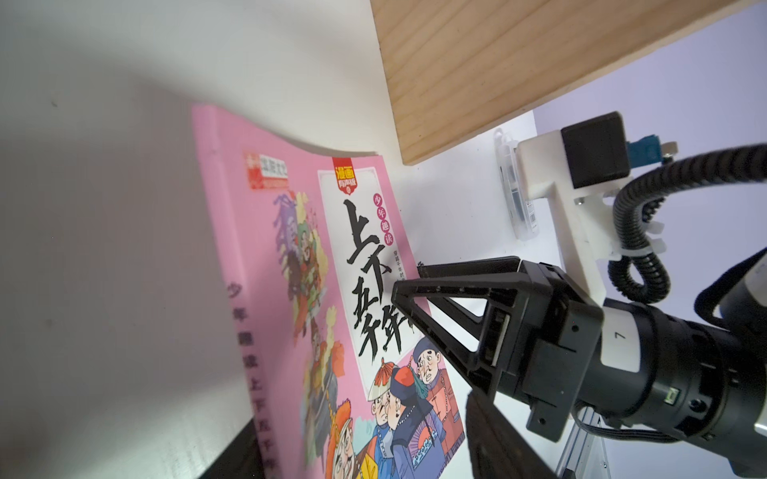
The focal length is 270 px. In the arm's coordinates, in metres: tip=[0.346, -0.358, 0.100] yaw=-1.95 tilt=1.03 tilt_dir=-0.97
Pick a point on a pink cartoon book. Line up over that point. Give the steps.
Pink cartoon book: at (332, 290)
Spot straight below the gripper: (291, 378)
Error right in the picture ≈ 0.012 m
Error up in the picture ≈ 0.043 m
Picture right, in the arm's axes = (cos(yaw), sin(yaw)) = (cos(-1.95), sin(-1.95)) = (-0.370, -0.929)
Picture up, in the arm's axes = (-sin(yaw), cos(yaw)) = (0.929, -0.370)
Move = error right × picture right + error up × picture up = 0.012 × (-0.370, -0.929) + 0.043 × (0.929, -0.370) = (0.036, -0.027) m
Goal = tip + move = (0.346, -0.358) + (0.036, -0.027) = (0.382, -0.385) m
Length of the move = √(0.036² + (-0.027)²) = 0.045 m
Lined up before moving (within 0.02 m)? 0.045 ≥ 0.02, so no
